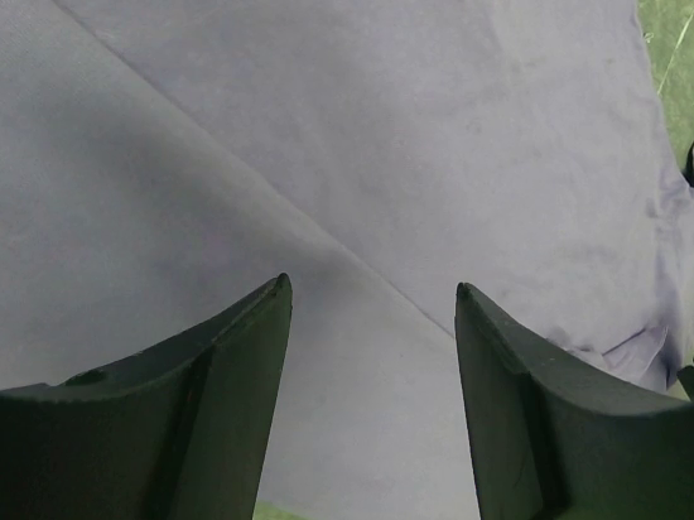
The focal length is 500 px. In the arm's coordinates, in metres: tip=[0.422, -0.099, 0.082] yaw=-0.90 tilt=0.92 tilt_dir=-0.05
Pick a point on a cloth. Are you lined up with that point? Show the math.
Cloth: pixel (389, 115)
Spot straight below the gripper: (271, 246)
Gap right in the image ≈ 0.058 m
Gap up in the image ≈ 0.050 m
Image right, in the arm's axes = (cos(yaw), sin(yaw)) = (cos(-0.90), sin(-0.90)) = (0.622, -0.783)
Image up, in the arm's axes = (-sin(yaw), cos(yaw)) = (0.783, 0.622)
Move = gap right × image right + gap up × image up = 0.058 × (0.622, -0.783) + 0.050 × (0.783, 0.622) = (0.075, -0.014) m
New position = tip + move = (0.422, -0.099) + (0.075, -0.014) = (0.497, -0.113) m
Distance to move = √(0.075² + (-0.014)²) = 0.076 m
Lined up (within 0.02 m)? 0.076 ≥ 0.02, so no
